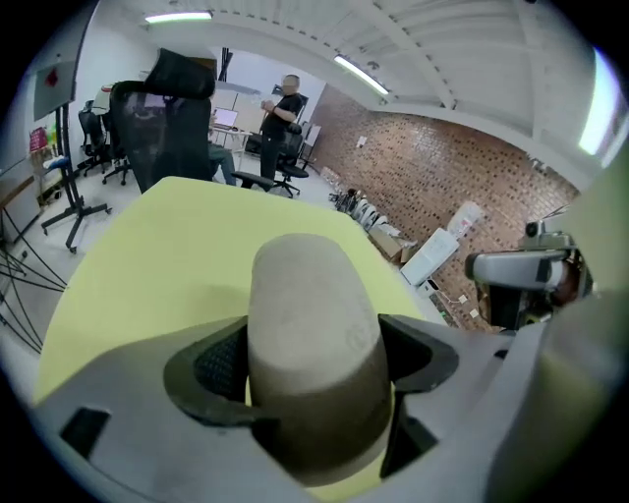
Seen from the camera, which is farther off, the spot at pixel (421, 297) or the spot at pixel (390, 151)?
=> The spot at pixel (390, 151)
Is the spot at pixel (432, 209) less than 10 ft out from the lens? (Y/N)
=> Y
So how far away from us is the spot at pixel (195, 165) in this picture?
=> 1.7 ft
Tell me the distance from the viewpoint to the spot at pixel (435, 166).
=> 5.9 ft
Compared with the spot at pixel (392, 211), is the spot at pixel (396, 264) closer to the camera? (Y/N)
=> Y
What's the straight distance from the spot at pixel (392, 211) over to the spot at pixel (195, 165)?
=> 9.3 ft
